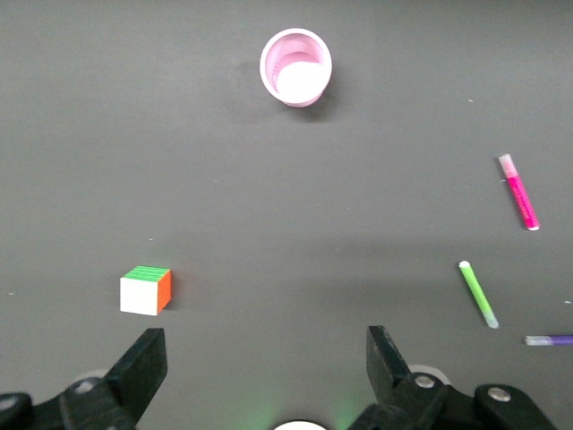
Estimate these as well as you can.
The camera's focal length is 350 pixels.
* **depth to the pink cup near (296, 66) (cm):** 51.6
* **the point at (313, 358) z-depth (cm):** 62.2
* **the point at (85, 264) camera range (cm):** 61.3
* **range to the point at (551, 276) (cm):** 56.7
